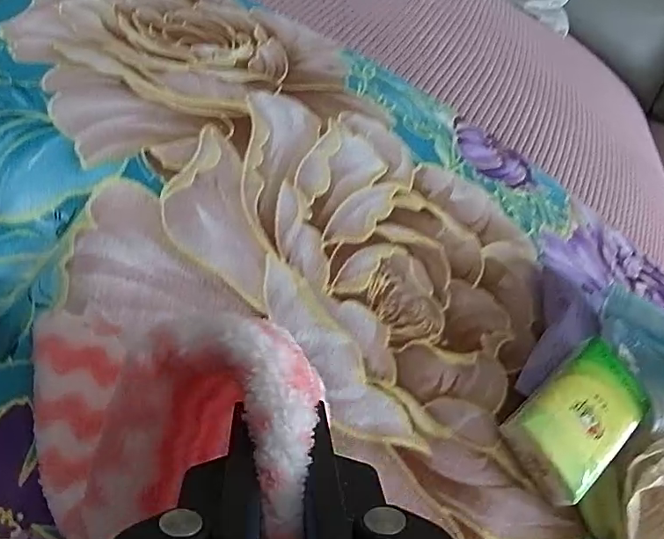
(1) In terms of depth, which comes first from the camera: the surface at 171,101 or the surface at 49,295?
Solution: The surface at 49,295 is closer.
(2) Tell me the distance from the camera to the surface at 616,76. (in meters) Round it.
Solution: Roughly 0.76 m.
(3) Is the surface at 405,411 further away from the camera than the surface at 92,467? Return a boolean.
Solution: true
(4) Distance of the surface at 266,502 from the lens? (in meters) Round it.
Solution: I'd estimate 0.08 m.
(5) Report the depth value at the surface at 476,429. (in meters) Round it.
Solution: Somewhere near 0.22 m.
